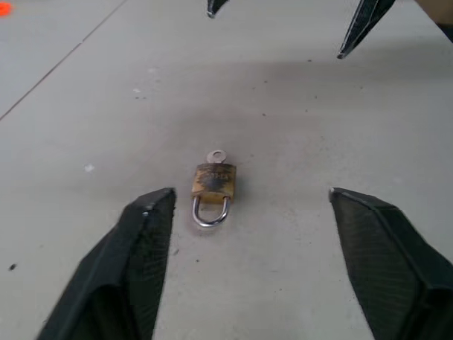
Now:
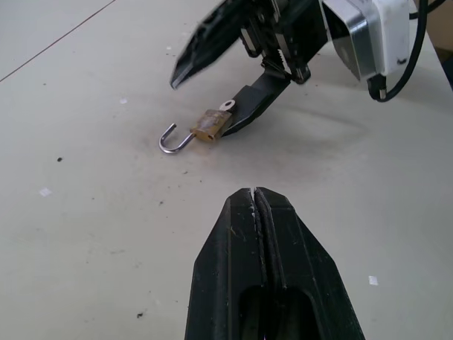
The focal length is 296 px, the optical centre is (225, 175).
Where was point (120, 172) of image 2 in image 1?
hidden
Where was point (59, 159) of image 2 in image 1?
[12, 267]
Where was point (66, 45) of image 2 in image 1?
[20, 111]
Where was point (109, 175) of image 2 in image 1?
hidden
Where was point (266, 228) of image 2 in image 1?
on the gripper
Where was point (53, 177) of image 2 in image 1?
[5, 296]
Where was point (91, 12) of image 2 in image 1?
[48, 67]
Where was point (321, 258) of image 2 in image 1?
on the gripper
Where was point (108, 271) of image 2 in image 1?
out of view
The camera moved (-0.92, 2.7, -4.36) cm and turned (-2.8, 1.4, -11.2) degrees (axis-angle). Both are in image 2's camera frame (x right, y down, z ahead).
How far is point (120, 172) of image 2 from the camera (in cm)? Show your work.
Match in image 1: hidden, so can't triangulate
Estimated depth ≈ 18.5 cm
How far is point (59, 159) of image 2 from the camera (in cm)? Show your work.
Match in image 1: (12, 267)
Lens distortion: small
Without the rotation = (12, 267) rotated by (2.8, -1.4, 11.2) degrees = (-9, 209)
Parallax in x = -9 − 59 = -68 px
Pixels from centre = -9 − 225 = -234 px
Depth = (focal length × move right − pixels from centre × move ahead) ÷ parallax = (296 × (-0.92) − (-234) × (-4.36)) ÷ (-68) = (-272.32 − 1020.24) ÷ (-68) = -1292.56 ÷ (-68) = 19.0 cm
